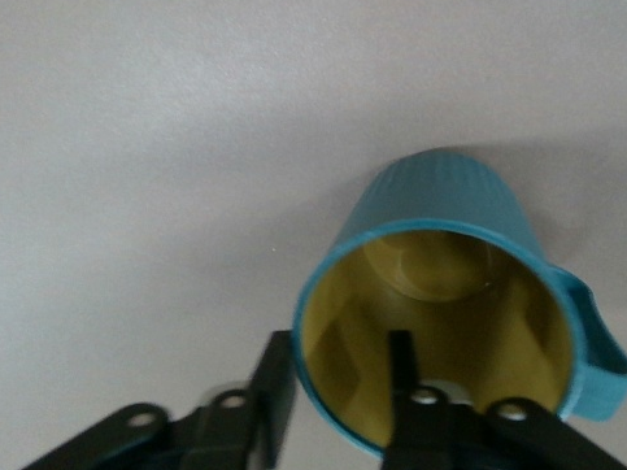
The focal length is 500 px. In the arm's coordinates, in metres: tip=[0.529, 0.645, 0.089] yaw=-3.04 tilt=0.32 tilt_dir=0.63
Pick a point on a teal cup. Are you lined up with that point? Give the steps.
Teal cup: pixel (438, 257)
Spot straight below the gripper: (340, 357)
Error right in the image ≈ 0.022 m
Error up in the image ≈ 0.006 m
Image right, in the arm's axes = (cos(yaw), sin(yaw)) = (cos(-3.04), sin(-3.04)) = (-0.995, -0.101)
Image up, in the arm's axes = (-sin(yaw), cos(yaw)) = (0.101, -0.995)
Move = error right · image right + error up · image up = 0.022 · (-0.995, -0.101) + 0.006 · (0.101, -0.995) = (-0.021, -0.008) m
New position = tip + move = (0.529, 0.645) + (-0.021, -0.008) = (0.508, 0.637) m
Distance to move = √((-0.021)² + (-0.008)²) = 0.022 m
Lined up (within 0.02 m)? 0.022 ≥ 0.02, so no
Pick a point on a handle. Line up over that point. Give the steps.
Handle: pixel (610, 374)
Spot straight below the gripper: (340, 357)
Error right in the image ≈ 0.089 m
Error up in the image ≈ -0.014 m
Image right, in the arm's axes = (cos(yaw), sin(yaw)) = (cos(-3.04), sin(-3.04)) = (-0.995, -0.101)
Image up, in the arm's axes = (-sin(yaw), cos(yaw)) = (0.101, -0.995)
Move = error right · image right + error up · image up = 0.089 · (-0.995, -0.101) + (-0.014) · (0.101, -0.995) = (-0.090, 0.005) m
New position = tip + move = (0.529, 0.645) + (-0.090, 0.005) = (0.439, 0.650) m
Distance to move = √((-0.090)² + 0.005²) = 0.090 m
Lined up to begin with (within 0.02 m)? 0.090 ≥ 0.02, so no
